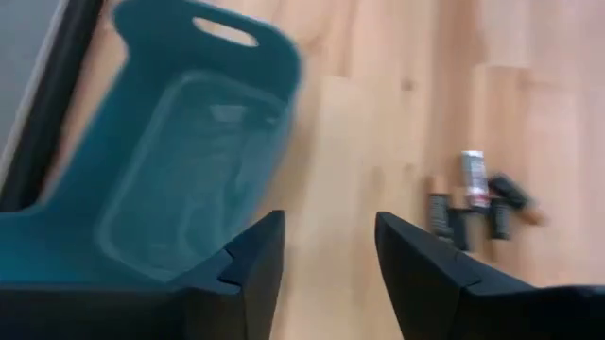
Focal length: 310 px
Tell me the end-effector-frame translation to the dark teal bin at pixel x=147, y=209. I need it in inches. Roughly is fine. left by 5, then down by 2, then forward by 5
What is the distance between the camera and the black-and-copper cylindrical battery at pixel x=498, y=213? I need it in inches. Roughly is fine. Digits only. 9
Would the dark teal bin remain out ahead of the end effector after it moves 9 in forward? no
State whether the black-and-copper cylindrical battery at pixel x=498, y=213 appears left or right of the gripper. right
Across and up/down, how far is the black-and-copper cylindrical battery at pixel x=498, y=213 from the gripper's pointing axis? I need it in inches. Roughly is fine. right by 5, then down by 2
